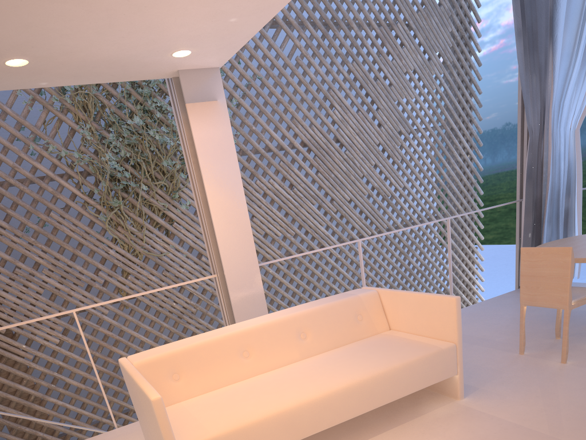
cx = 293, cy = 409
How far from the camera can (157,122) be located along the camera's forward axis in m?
3.05

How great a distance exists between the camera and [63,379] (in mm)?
3060

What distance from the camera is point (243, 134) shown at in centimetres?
334

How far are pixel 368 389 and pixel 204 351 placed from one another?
53 centimetres

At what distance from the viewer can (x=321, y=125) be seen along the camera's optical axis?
373 cm

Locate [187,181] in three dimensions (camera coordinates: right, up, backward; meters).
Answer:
(-0.72, 1.55, -3.19)

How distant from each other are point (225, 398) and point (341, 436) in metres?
0.39

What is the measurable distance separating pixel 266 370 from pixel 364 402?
1.21 ft

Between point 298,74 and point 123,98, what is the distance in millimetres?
1349

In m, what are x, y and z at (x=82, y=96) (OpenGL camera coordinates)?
(-1.23, 1.82, -2.74)

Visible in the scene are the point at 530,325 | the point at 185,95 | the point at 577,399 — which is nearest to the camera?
the point at 577,399

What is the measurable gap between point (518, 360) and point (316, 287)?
2509 mm

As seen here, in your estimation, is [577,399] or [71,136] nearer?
[577,399]

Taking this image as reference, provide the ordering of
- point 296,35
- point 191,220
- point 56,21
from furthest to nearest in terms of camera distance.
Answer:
point 296,35 > point 191,220 > point 56,21

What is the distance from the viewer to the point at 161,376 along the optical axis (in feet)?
4.75

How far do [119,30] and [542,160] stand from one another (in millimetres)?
2203

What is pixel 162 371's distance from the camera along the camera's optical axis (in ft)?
4.76

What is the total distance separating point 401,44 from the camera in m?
3.97

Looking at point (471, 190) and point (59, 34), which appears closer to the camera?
point (59, 34)

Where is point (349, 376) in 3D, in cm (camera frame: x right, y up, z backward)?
(17, 10, -139)

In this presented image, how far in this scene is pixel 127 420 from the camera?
11.1 feet

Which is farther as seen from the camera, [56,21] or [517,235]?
[517,235]

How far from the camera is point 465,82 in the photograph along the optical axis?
4.41 metres
